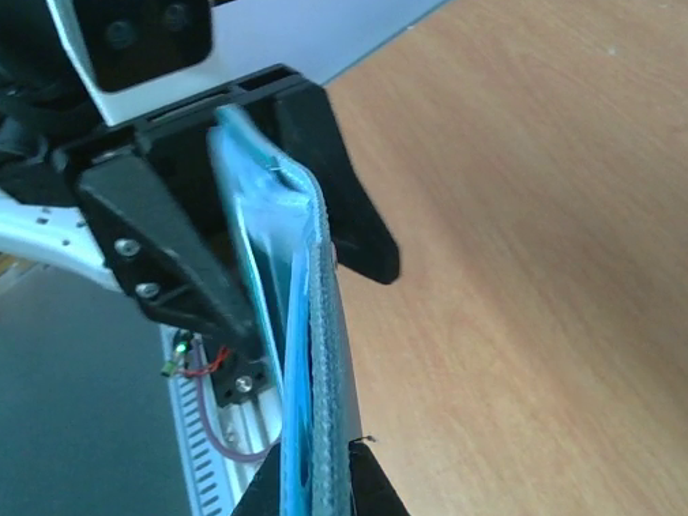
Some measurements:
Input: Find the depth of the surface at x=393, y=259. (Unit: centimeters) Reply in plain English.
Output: In camera coordinates, the surface at x=393, y=259 has a depth of 17.4 centimeters.
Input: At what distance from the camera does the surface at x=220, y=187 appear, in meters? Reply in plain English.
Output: The camera sees the surface at x=220, y=187 at a depth of 0.190 meters.
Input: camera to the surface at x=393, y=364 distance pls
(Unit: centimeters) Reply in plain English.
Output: Looking through the camera, the surface at x=393, y=364 is about 44.6 centimeters away.
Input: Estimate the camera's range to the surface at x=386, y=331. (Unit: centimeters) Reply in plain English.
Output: The camera is separated from the surface at x=386, y=331 by 46.4 centimeters.
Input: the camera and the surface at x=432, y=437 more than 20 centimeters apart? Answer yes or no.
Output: Yes.
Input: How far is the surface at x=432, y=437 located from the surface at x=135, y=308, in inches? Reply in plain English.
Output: The direct distance between the surface at x=432, y=437 and the surface at x=135, y=308 works out to 14.9 inches.
